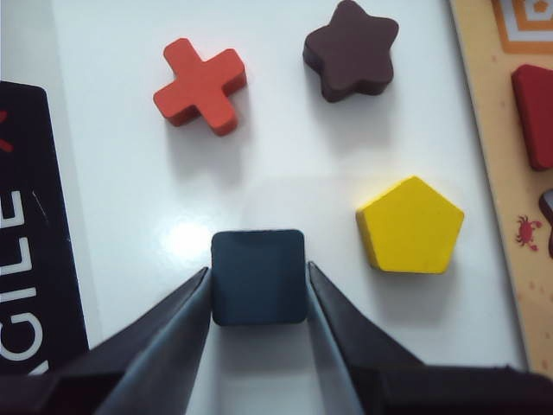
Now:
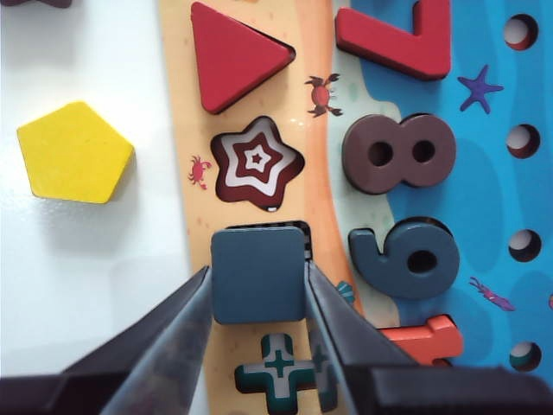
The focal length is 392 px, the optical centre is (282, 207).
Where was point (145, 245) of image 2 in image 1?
[471, 313]
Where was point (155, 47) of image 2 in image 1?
[466, 115]
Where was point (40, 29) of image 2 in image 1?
[360, 117]
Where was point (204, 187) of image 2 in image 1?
[534, 248]
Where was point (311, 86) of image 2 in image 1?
out of view
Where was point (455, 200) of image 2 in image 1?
out of view
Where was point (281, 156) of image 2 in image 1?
out of view
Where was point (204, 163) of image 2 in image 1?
[532, 223]
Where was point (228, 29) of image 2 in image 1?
out of view
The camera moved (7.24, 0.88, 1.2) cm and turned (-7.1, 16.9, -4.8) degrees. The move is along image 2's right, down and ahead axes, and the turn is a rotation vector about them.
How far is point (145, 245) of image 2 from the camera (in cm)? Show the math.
In image 1: (471, 313)
Lens distortion: small
With the camera's turn undone = (471, 313) rotated by (7.1, -16.9, 4.8) degrees = (334, 264)
Disparity in x = 334 − 145 = 189 px
Pixels from centre = 334 − 282 = 52 px
Depth = (focal length × move right − pixels from centre × move ahead) / disparity = (392 × 7.24 − 52 × 1.2) / 189 = (2838.08 − 62.4) / 189 = 2775.68 / 189 = 14.7 cm
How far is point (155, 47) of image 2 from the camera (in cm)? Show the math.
In image 1: (466, 115)
Lens distortion: small
With the camera's turn undone = (466, 115) rotated by (7.1, -16.9, 4.8) degrees = (351, 83)
Disparity in x = 351 − 155 = 196 px
Pixels from centre = 351 − 282 = 69 px
Depth = (focal length × move right − pixels from centre × move ahead) / disparity = (392 × 7.24 − 69 × 1.2) / 196 = (2838.08 − 82.8) / 196 = 2755.28 / 196 = 14.1 cm
